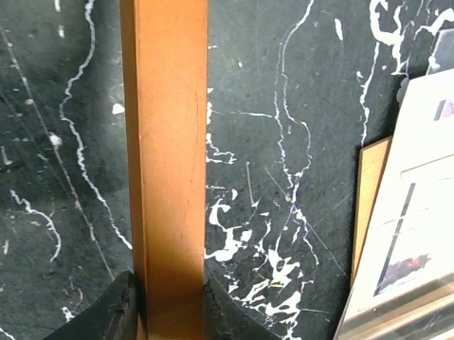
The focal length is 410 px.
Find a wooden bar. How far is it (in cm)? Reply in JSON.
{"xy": [165, 24], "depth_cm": 10.1}
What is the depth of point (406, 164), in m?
0.235
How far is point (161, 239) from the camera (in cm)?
12.4
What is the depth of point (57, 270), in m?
0.190
